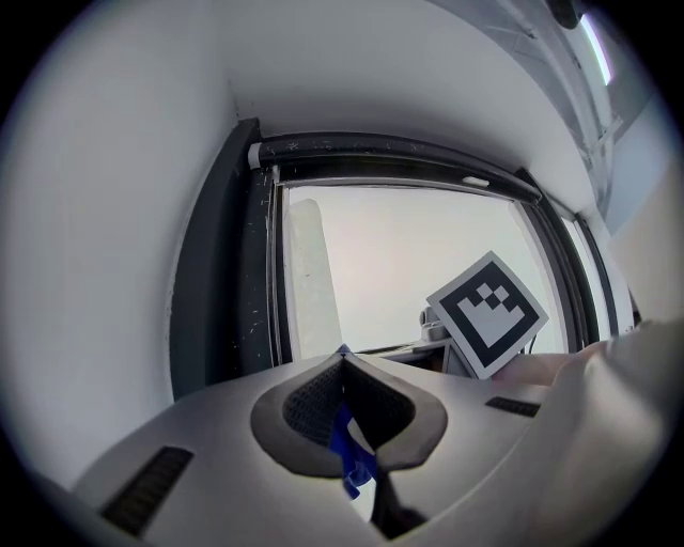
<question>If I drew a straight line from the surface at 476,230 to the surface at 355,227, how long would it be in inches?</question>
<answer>12.2 inches</answer>
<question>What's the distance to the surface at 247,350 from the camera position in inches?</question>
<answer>4.5 inches</answer>
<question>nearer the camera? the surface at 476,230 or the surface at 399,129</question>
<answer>the surface at 399,129</answer>
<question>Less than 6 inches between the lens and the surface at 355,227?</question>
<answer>no</answer>
